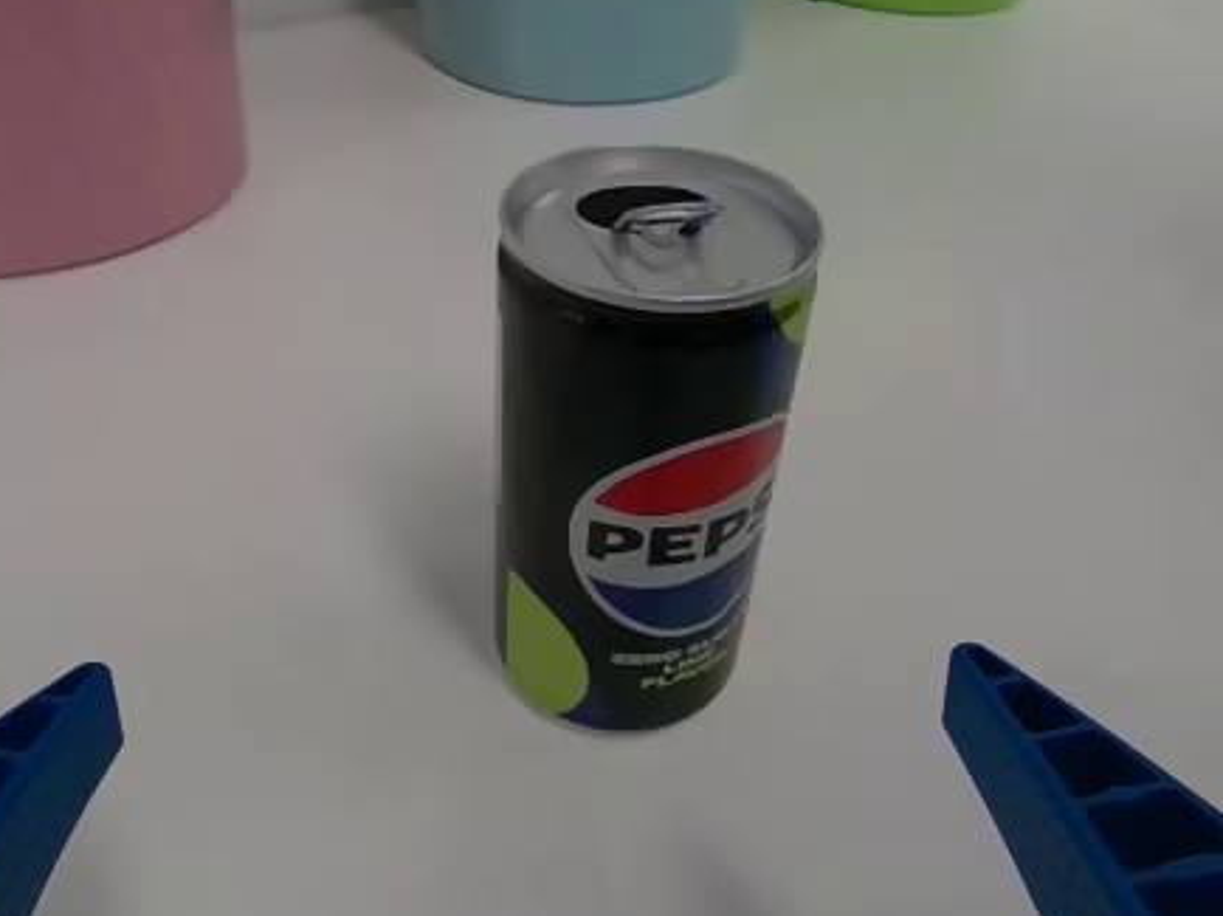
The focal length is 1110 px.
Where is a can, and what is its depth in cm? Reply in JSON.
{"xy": [655, 443], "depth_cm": 17.3}
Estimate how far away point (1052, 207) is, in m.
0.411
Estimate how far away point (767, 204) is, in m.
0.188
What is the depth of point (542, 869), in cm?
19.4
